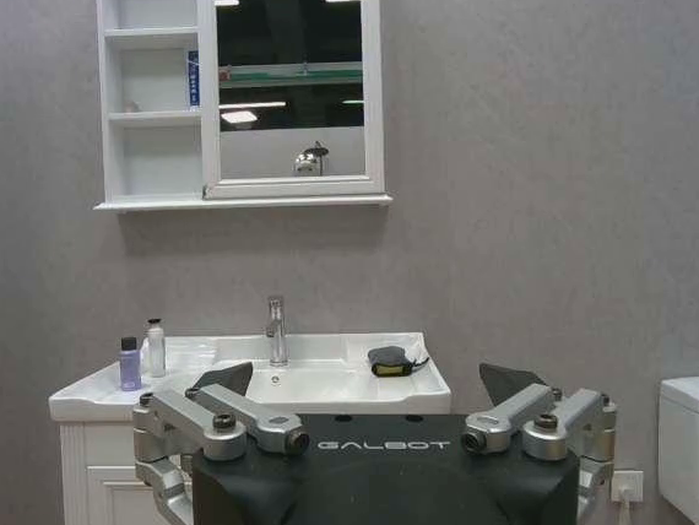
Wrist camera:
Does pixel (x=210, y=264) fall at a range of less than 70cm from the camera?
Nope
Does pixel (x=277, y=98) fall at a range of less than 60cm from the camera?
Nope
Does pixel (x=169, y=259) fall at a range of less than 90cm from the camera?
Nope
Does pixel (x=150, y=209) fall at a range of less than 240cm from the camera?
Yep
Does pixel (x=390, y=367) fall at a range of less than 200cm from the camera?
Yep
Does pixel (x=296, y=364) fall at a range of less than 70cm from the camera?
Nope
